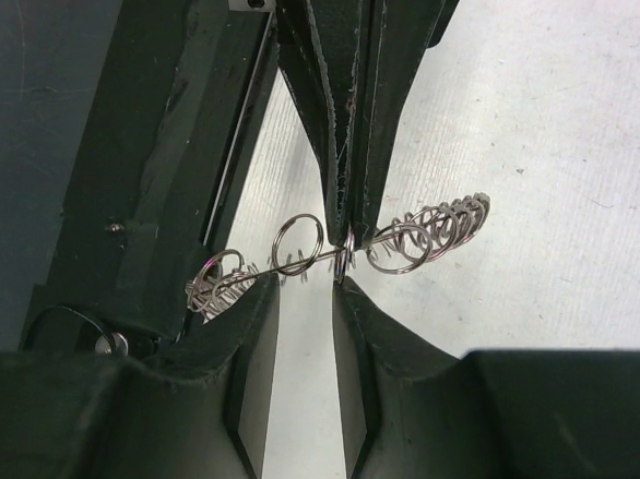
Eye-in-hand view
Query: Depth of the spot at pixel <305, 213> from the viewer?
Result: The distance between the lens and the spot at pixel <305, 213> is 37.0 centimetres.
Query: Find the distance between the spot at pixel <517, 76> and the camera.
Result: The distance between the lens and the spot at pixel <517, 76> is 35.9 centimetres.
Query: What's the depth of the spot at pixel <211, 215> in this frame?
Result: The z-distance from the camera to the spot at pixel <211, 215> is 37.9 centimetres.
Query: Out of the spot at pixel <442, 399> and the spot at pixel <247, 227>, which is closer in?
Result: Measured from the camera, the closer of the spot at pixel <442, 399> and the spot at pixel <247, 227> is the spot at pixel <442, 399>.
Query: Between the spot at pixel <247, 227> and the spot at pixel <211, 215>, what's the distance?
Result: The distance separating the spot at pixel <247, 227> and the spot at pixel <211, 215> is roughly 3.5 centimetres.
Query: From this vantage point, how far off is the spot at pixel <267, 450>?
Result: The distance from the camera to the spot at pixel <267, 450> is 36.5 centimetres.
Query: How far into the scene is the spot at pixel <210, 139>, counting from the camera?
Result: In this image, the depth of the spot at pixel <210, 139> is roughly 37.8 centimetres.
